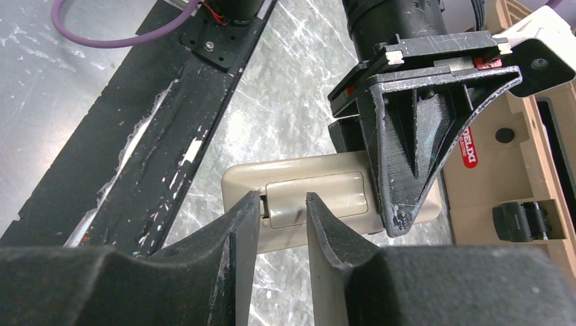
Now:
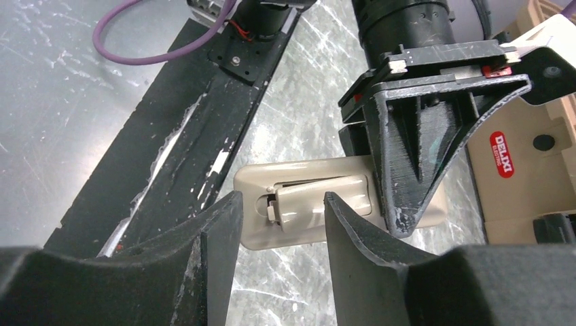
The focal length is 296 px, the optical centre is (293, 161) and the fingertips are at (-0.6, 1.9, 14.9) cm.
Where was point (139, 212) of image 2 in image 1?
[107, 203]
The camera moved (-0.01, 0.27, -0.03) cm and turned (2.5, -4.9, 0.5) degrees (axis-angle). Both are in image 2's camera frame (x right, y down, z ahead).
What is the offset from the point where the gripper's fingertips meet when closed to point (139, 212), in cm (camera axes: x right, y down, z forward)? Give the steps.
Match in image 1: (107, 203)
Lens distortion: small
Without the rotation = (107, 203) rotated by (-2.5, 4.9, -0.5) degrees = (140, 215)
Disparity in y = 215 − 212 = 3 px, too small to triangulate
Depth ≈ 30.6 cm
Right of the camera ≈ -16.1 cm
Down from the camera ≈ 5.4 cm
Offset = (right, down, depth) − fingertips = (-16.1, 5.4, 30.6) − (-0.6, 1.9, 14.9) = (-15.5, 3.5, 15.7) cm
Between the fingers? no
